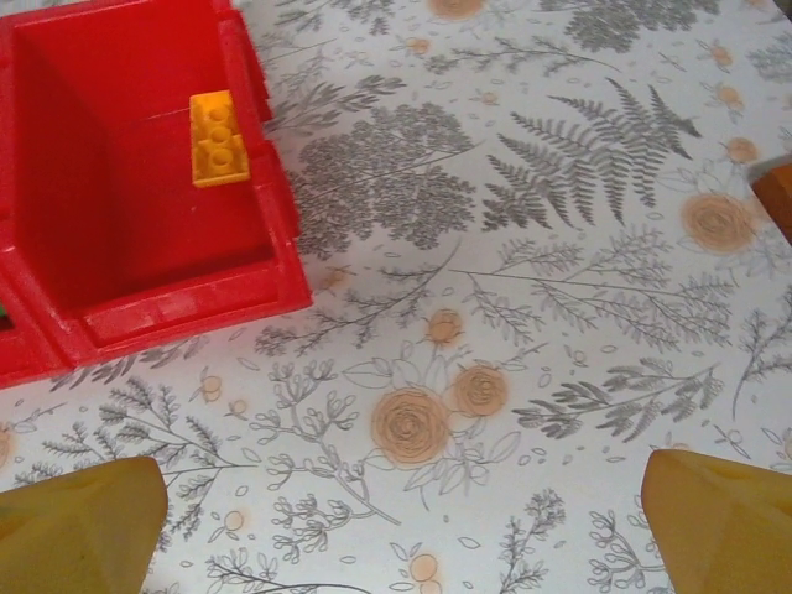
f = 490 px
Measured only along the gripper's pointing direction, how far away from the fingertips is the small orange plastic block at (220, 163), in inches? ~8.7 in
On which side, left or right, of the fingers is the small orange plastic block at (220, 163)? left
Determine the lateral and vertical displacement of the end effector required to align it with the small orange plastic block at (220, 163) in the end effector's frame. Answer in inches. left by 4.1 in, up by 0.9 in
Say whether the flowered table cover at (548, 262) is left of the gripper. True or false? false
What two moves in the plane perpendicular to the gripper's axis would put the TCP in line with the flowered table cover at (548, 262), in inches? right by 3.4 in, down by 1.1 in
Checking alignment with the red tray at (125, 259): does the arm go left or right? left
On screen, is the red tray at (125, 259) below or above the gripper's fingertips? above
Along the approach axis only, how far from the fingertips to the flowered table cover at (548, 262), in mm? ~190 mm
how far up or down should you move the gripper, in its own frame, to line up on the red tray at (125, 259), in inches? down by 1.1 in
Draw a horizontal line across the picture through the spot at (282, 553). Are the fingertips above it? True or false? true
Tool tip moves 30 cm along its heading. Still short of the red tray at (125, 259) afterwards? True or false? false
